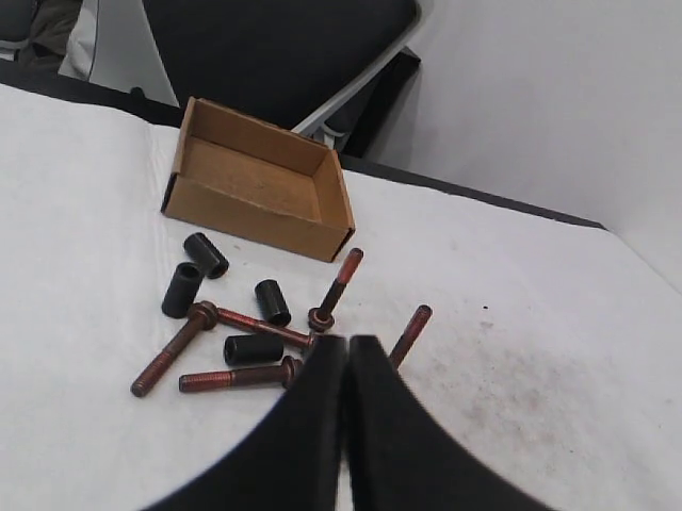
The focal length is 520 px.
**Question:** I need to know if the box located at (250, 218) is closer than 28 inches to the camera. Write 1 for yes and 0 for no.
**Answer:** 1

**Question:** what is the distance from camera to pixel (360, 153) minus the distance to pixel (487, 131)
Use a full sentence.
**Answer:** Seen from the camera, pixel (360, 153) lies further off than pixel (487, 131) by about 20.5 inches.

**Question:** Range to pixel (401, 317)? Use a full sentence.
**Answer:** From the viewpoint of this photo, pixel (401, 317) is 17.3 inches away.

